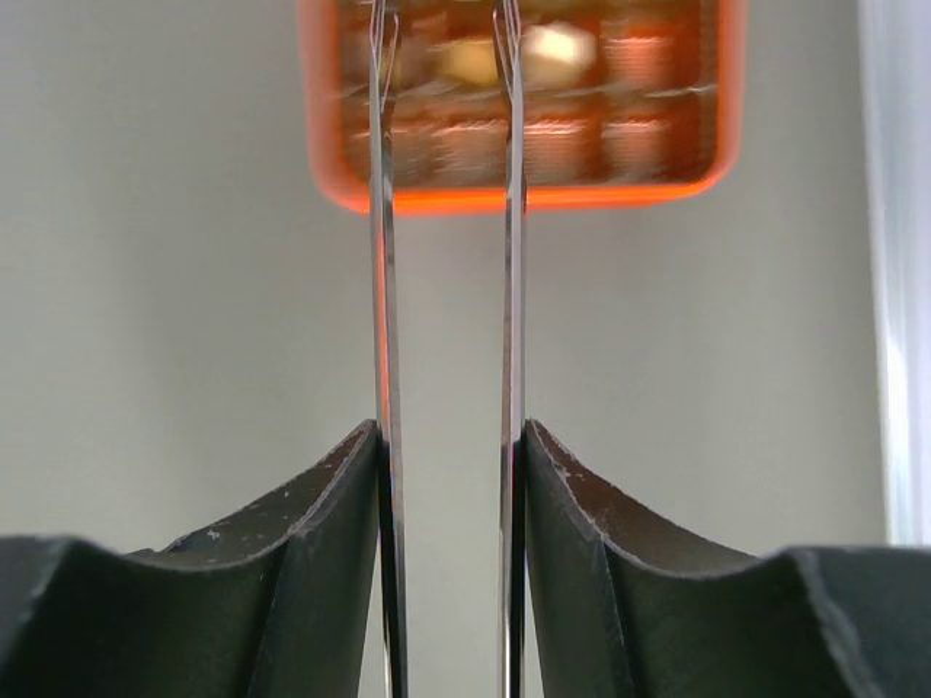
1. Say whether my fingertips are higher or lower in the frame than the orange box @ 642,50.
lower
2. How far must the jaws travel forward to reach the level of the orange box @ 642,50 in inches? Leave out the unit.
7.7
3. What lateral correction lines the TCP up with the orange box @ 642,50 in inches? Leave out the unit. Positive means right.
3.4
